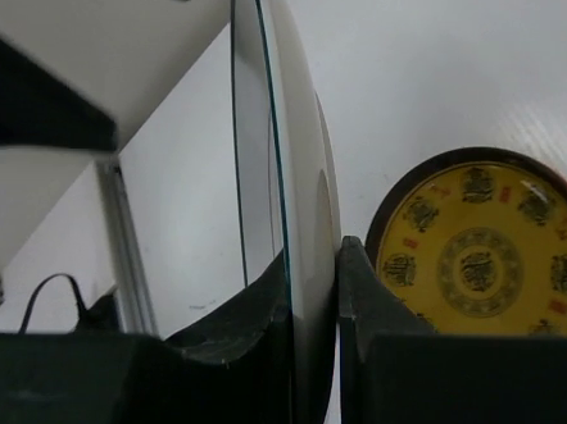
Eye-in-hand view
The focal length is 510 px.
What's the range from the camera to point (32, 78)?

5.7in.

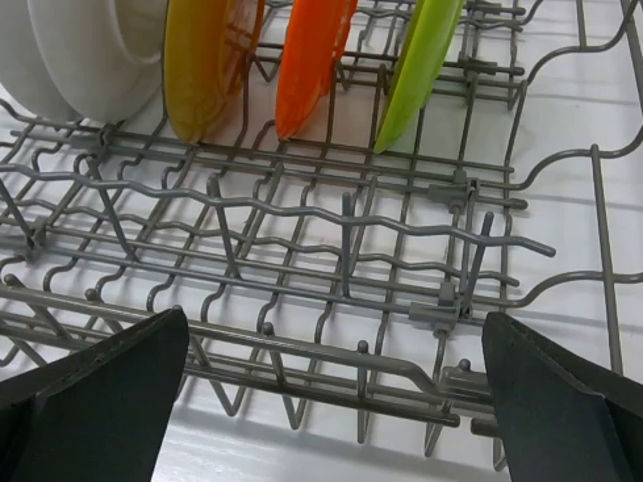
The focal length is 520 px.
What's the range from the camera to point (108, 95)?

12.4in.

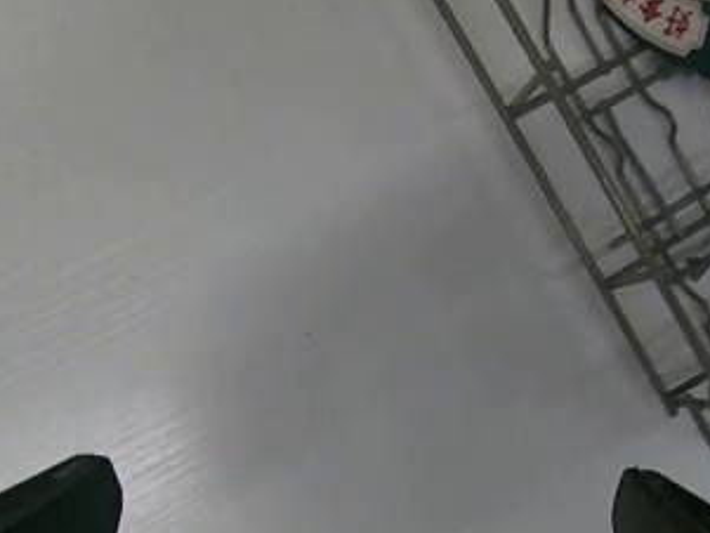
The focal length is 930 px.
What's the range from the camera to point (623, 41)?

16.8in.

